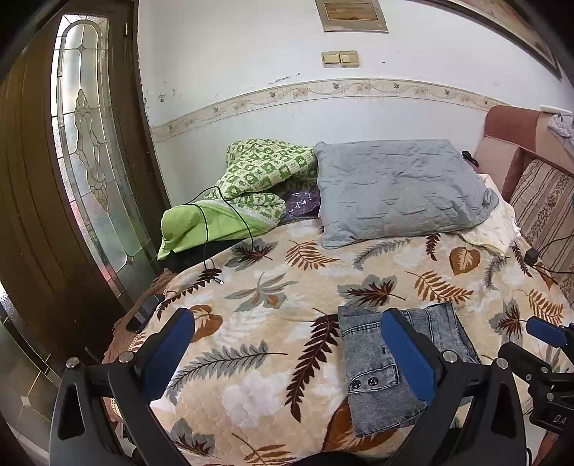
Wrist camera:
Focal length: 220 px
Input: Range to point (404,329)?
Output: 86 mm.
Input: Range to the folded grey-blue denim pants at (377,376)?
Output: 255 mm.
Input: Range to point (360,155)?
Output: 696 mm.
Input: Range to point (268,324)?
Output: 426 mm.
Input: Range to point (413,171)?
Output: 626 mm.
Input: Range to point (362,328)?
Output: 335 mm.
